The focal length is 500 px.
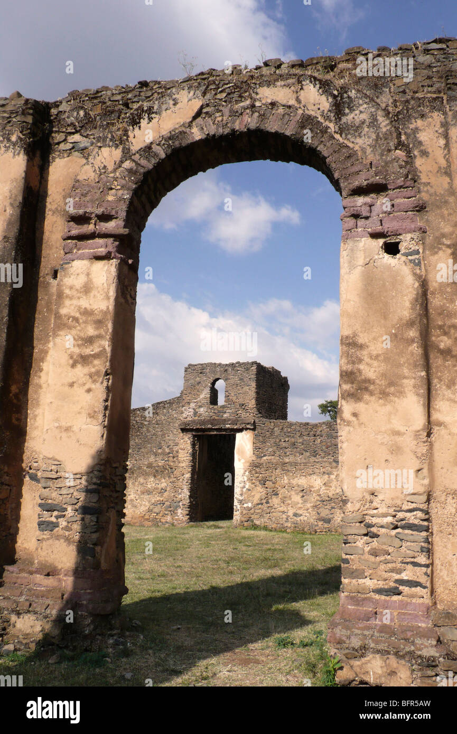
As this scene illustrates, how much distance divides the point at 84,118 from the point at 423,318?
4.75m

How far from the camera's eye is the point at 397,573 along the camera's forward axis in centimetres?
418

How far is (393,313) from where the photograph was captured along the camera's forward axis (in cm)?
466

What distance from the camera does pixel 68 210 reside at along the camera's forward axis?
5.94m

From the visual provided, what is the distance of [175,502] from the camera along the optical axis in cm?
1645

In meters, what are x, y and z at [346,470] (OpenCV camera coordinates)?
(1.06, 0.94, 4.50)

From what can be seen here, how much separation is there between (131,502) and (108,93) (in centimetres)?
1376

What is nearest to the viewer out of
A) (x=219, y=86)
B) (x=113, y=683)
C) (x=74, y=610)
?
(x=113, y=683)

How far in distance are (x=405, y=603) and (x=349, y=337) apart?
7.70 ft

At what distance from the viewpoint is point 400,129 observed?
5.07 metres

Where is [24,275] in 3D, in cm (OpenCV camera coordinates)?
(-243, -109, 593)

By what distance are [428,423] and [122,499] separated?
3396 mm

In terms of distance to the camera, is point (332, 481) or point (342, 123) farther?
point (332, 481)

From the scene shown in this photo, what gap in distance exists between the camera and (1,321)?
5.63 metres

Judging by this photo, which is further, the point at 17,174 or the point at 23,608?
the point at 17,174

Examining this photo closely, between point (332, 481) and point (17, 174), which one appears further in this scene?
point (332, 481)

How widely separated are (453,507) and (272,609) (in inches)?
118

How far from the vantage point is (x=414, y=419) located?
4.41m

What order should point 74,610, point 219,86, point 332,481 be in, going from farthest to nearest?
point 332,481, point 219,86, point 74,610

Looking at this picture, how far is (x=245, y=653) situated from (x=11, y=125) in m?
6.47

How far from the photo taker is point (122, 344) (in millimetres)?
5707

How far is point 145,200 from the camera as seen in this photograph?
6090mm

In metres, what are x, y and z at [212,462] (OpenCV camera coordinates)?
(-0.63, 3.68, 19.14)
